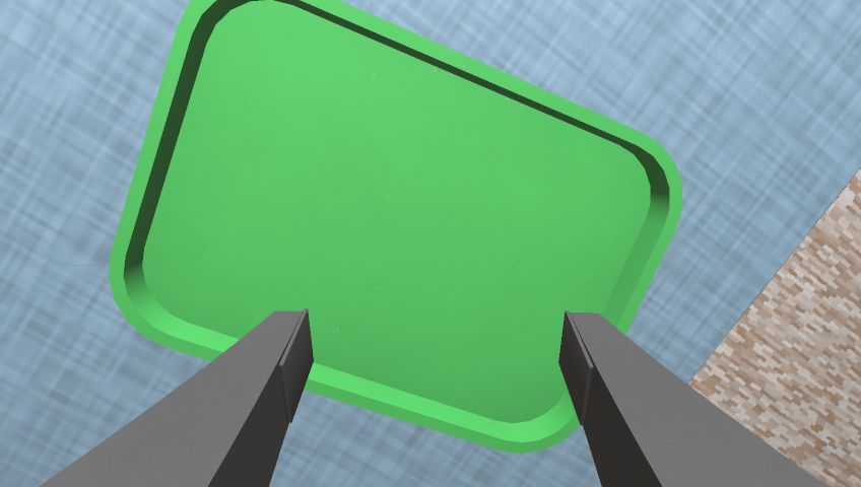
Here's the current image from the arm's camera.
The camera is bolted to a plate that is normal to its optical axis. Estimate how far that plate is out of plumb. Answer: 77°
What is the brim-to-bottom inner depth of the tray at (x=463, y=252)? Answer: 0.020 meters
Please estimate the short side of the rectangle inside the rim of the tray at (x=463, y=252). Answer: 0.177 meters
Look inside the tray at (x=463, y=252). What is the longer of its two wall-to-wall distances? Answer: 0.253 meters
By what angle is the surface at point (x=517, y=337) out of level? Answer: 0°
